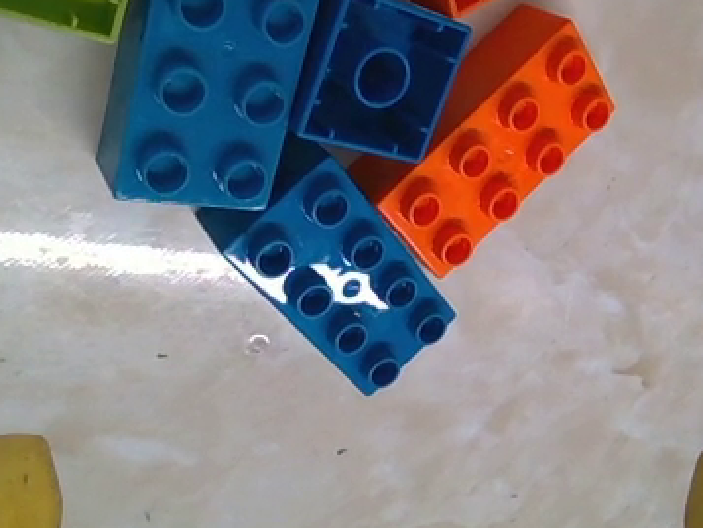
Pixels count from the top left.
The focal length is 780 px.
Input: Find the distance between the long blue brick seen at 221,28 and the camera.
1. 7.5 centimetres 2. 26.1 centimetres 3. 48.6 centimetres 4. 14.0 centimetres
Output: 4
Input: Estimate the camera's range to point 532,48.
1. 97.1 centimetres 2. 31.2 centimetres 3. 55.1 centimetres 4. 17.7 centimetres
Output: 4
Input: i need the depth for point 585,56
1. 28.1 centimetres 2. 7.2 centimetres 3. 11.3 centimetres 4. 17.8 centimetres
Output: 4
